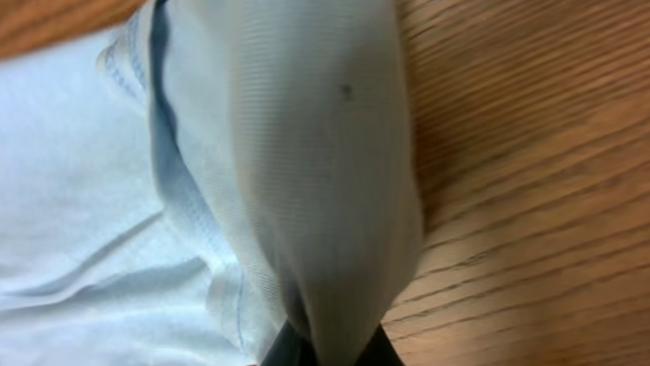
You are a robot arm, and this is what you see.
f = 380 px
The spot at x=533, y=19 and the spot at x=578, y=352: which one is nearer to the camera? The spot at x=533, y=19
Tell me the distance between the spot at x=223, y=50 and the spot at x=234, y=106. 0.9 in
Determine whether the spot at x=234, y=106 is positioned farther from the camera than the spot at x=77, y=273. Nope
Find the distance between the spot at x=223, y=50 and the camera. 5.7 in
